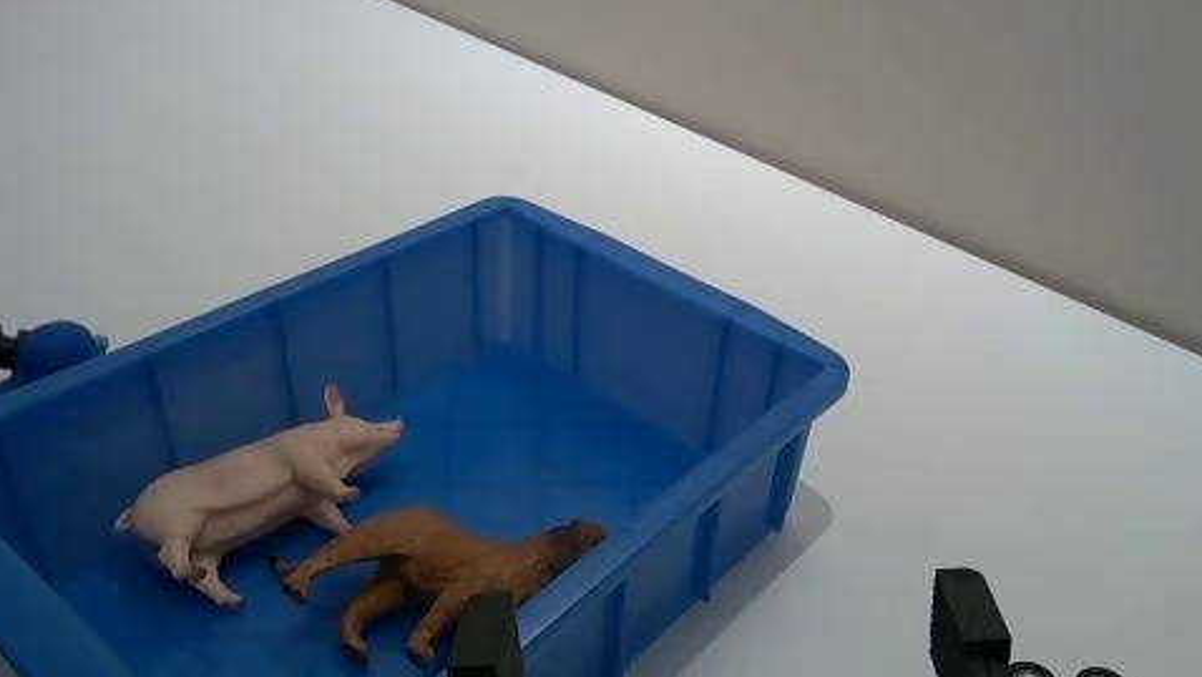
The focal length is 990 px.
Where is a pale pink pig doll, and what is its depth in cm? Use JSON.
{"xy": [207, 507], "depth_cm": 31.8}
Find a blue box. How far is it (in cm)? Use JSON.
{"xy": [564, 378], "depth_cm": 43.7}
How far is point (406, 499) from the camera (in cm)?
36.8
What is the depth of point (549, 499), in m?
0.378
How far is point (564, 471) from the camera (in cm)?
39.2
